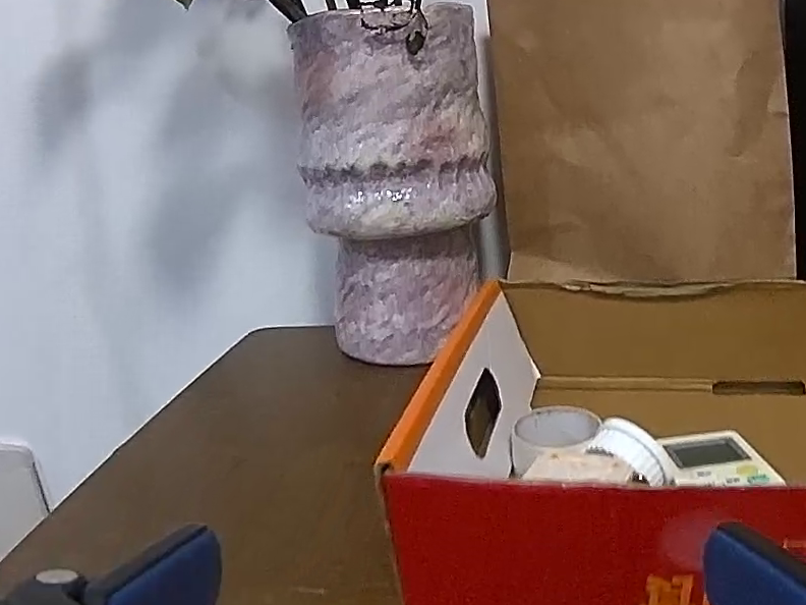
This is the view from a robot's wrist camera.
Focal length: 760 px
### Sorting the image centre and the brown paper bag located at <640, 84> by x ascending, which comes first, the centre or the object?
the centre

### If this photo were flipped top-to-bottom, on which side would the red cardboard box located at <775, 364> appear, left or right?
right

